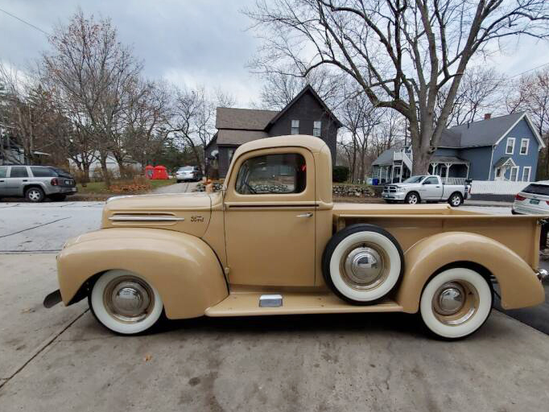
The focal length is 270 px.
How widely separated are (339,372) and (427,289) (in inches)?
44.8

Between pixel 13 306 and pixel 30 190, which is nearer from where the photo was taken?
pixel 13 306

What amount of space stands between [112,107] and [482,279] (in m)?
17.2

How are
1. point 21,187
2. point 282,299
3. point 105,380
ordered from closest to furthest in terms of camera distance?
1. point 105,380
2. point 282,299
3. point 21,187

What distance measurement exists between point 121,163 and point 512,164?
33.1 meters

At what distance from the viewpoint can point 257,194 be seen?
271cm

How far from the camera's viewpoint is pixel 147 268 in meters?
2.42

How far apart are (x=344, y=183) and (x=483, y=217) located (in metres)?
16.7

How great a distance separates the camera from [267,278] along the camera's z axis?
2.79 metres

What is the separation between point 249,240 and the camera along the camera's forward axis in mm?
2716

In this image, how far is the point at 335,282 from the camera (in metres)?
2.56

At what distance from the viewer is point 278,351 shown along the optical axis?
2.41 metres

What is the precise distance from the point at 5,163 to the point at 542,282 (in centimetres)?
3053

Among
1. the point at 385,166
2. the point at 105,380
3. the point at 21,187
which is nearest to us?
the point at 105,380

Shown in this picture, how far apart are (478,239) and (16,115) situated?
78.4 feet

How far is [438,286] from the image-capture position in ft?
8.43

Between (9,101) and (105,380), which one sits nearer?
(105,380)

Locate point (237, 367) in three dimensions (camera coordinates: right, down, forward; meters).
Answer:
(-0.30, 1.32, 2.22)

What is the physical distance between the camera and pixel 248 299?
2.68 metres

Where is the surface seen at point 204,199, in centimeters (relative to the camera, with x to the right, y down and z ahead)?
(-77, -7, 298)

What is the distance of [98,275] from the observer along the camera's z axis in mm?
2606

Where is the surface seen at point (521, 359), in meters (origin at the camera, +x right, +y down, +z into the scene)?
(2.10, 1.31, 2.32)
